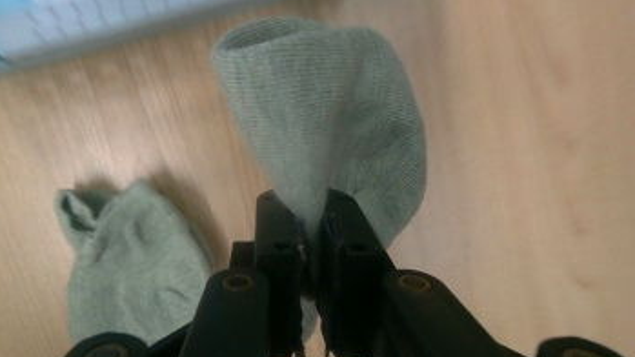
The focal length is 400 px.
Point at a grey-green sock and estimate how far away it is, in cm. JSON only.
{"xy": [142, 265], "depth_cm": 19.9}
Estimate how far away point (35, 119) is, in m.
0.18
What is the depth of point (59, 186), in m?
0.19
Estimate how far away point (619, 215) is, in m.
0.22
